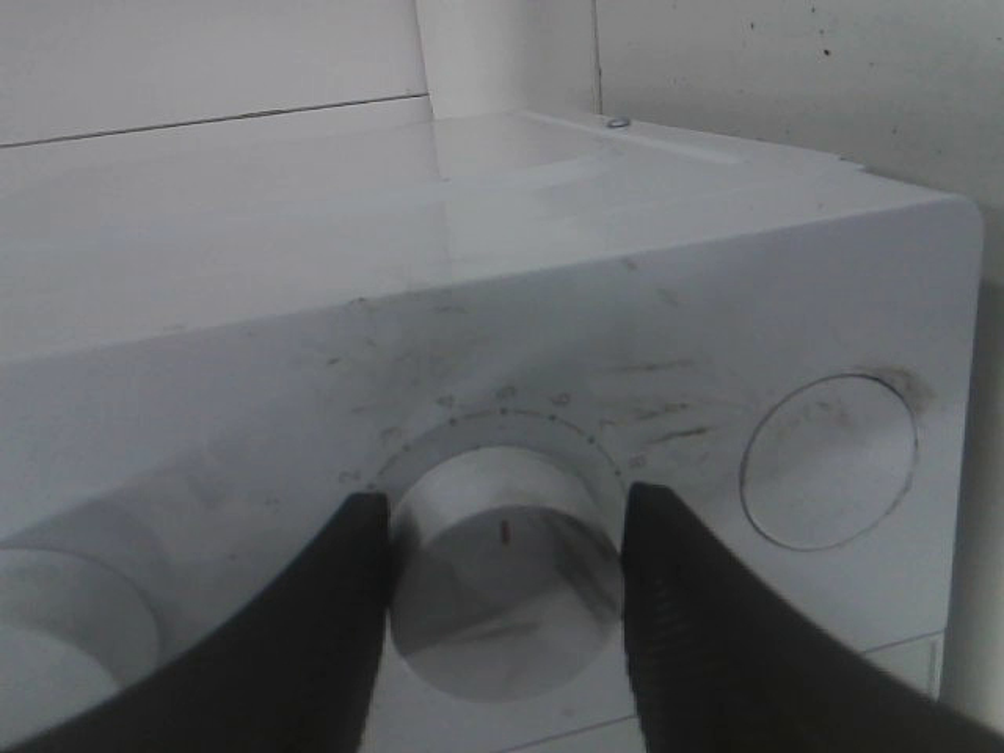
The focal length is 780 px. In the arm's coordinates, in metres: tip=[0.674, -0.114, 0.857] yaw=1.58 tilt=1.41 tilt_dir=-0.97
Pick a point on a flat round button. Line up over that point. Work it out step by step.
Flat round button: at (827, 463)
Spot straight below the gripper: (503, 549)
Offset right in the picture ≈ -0.009 m, ignoring height (the point only appears right of the landing spot because of the viewpoint)
Offset up in the picture ≈ -0.012 m, ignoring height (the point only appears above the landing spot because of the viewpoint)
Picture right, in the arm's axes = (cos(yaw), sin(yaw)) = (cos(1.58), sin(1.58)) = (-0.009, 1.000)
Picture up, in the arm's axes = (-sin(yaw), cos(yaw)) = (-1.000, -0.009)
Move = offset right × picture right + offset up × picture up = -0.009 × (-0.009, 1.000) + (-0.012) × (-1.000, -0.009) = (0.012, -0.009) m
Target = tip + move = (0.674, -0.114) + (0.012, -0.009) = (0.686, -0.123) m
Length of the move = √(0.012² + (-0.009)²) = 0.015 m
Lined up to begin with (within 0.02 m)? 0.015 < 0.02, so yes
